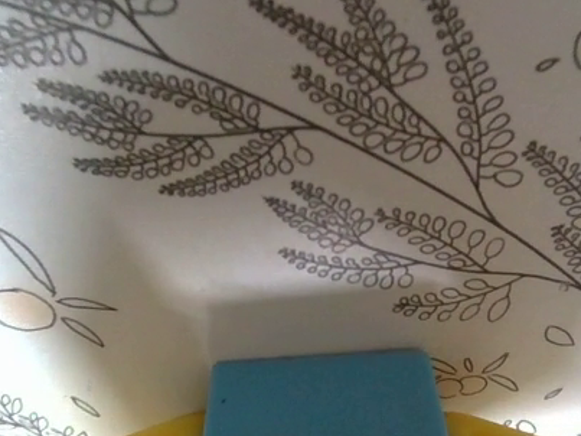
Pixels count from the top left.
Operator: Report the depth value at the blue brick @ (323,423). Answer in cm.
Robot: 7.3 cm
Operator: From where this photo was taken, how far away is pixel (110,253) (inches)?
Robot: 2.7 in
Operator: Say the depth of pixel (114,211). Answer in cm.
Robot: 6.6 cm
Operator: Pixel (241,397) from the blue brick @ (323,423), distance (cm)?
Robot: 1.2 cm
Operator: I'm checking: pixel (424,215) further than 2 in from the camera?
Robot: yes
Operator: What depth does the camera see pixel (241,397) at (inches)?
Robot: 3.0 in
